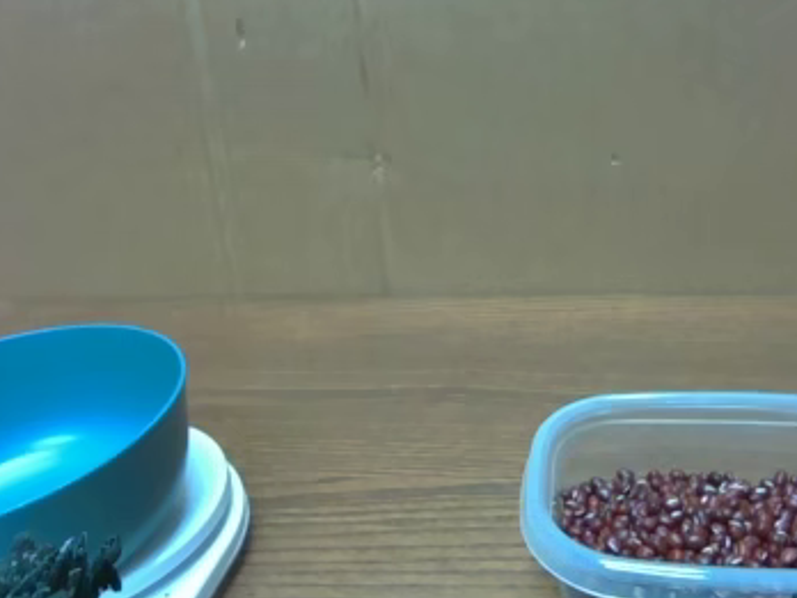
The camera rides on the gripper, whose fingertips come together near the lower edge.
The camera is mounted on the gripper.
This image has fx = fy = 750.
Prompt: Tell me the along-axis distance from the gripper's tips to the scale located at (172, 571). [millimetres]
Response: 177 millimetres

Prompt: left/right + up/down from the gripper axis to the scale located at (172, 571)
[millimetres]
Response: left 127 millimetres and down 167 millimetres

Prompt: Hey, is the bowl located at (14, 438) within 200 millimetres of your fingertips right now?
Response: no

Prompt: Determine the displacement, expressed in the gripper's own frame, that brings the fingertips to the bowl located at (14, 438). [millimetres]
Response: left 233 millimetres, down 146 millimetres and forward 249 millimetres

